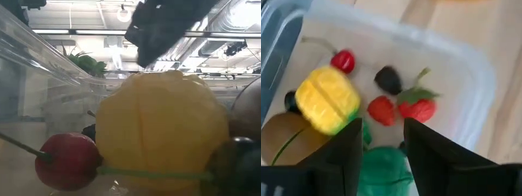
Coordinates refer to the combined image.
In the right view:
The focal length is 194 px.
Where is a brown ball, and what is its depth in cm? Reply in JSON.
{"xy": [283, 140], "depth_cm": 15.2}
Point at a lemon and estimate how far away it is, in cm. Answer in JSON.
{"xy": [327, 99], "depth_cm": 15.0}
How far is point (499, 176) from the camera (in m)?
0.039
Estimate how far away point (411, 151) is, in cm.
9.2
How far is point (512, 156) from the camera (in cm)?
16.3
